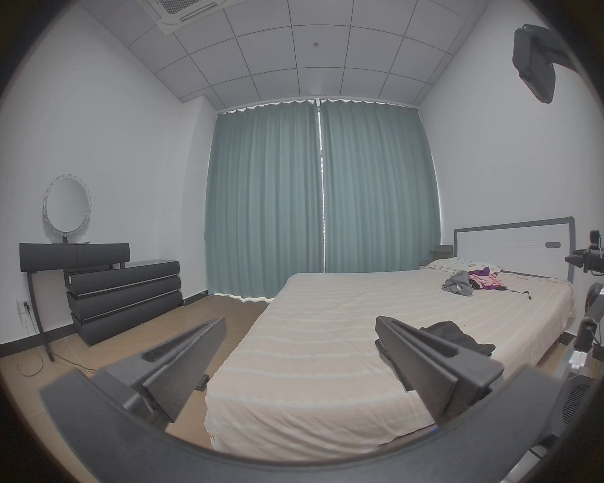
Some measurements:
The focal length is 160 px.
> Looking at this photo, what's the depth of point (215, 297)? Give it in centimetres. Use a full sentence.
The distance from the camera to point (215, 297) is 205.1 centimetres.
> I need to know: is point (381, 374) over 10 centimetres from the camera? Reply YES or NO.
YES
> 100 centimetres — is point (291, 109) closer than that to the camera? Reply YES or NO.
NO
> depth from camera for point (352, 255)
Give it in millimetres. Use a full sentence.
Relative to the camera, point (352, 255) sits at a depth of 1951 millimetres.
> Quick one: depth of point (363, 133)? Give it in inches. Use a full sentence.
From where the picture was taken, point (363, 133) is about 76.5 inches away.
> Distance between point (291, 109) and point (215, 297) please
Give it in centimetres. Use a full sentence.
Point (291, 109) and point (215, 297) sit about 295.0 centimetres from each other.
